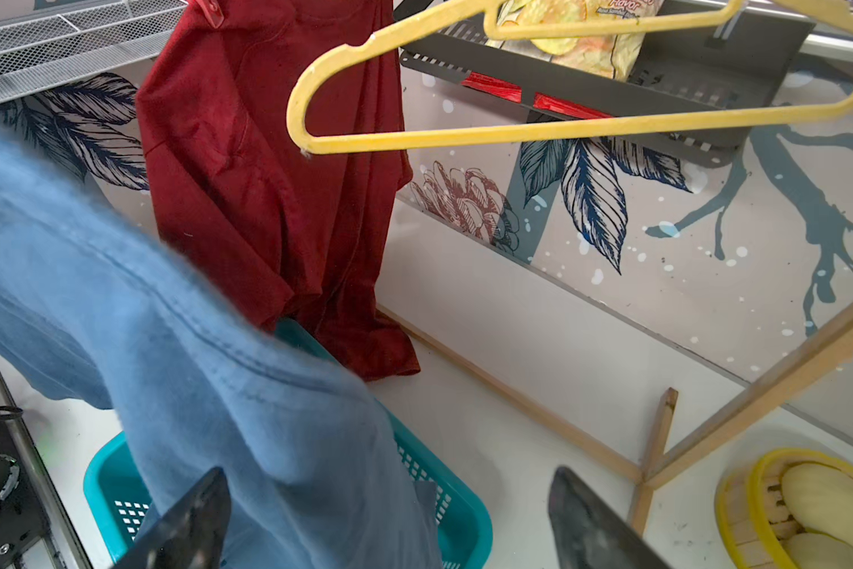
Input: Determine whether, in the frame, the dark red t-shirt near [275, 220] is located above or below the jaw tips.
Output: above
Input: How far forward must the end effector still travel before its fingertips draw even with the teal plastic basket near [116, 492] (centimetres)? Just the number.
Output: 19.4
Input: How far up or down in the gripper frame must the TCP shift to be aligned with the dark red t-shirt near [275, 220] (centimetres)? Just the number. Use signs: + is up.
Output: -3.7
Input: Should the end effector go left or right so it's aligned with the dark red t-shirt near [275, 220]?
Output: left
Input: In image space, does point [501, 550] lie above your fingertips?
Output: no
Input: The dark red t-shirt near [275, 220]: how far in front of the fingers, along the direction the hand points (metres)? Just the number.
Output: 0.279
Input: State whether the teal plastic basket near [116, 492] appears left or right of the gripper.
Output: left
